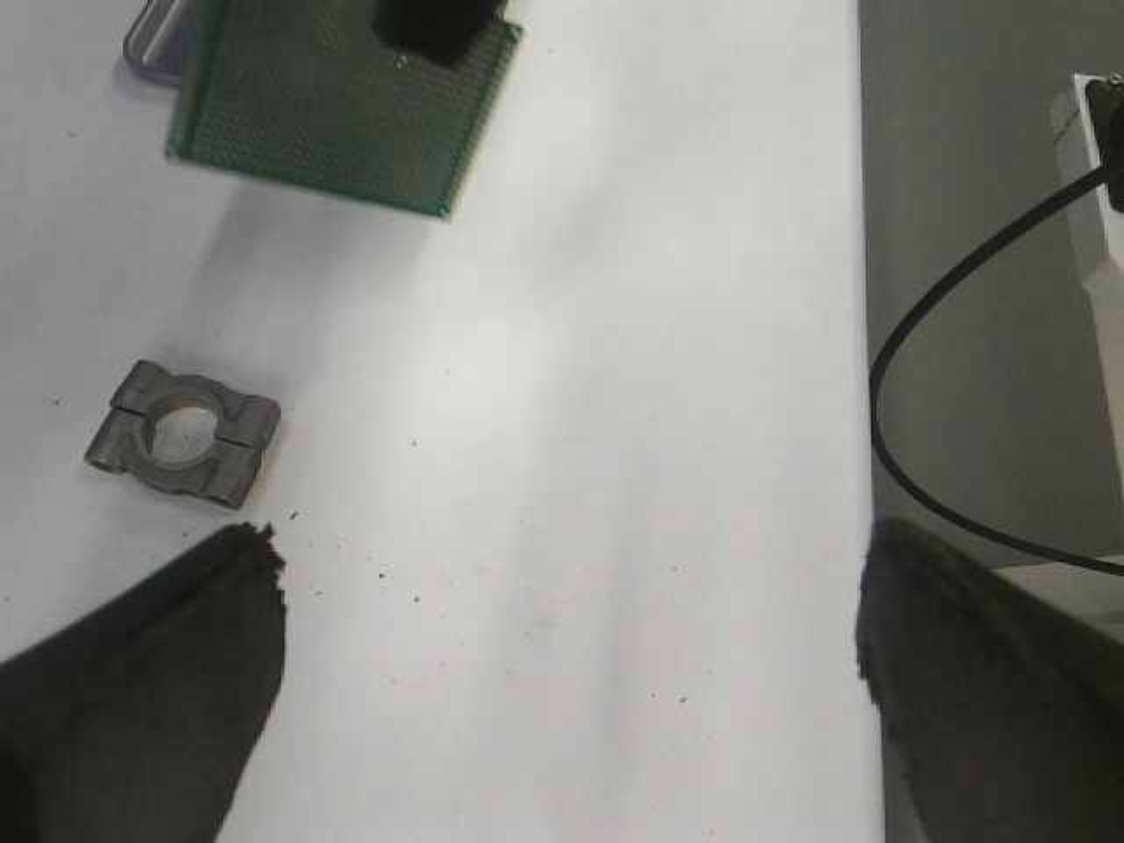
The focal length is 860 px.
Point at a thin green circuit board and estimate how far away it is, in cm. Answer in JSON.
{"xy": [294, 95], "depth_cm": 20.0}
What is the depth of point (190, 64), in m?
0.186
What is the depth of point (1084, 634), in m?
0.076
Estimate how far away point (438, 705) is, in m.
0.266
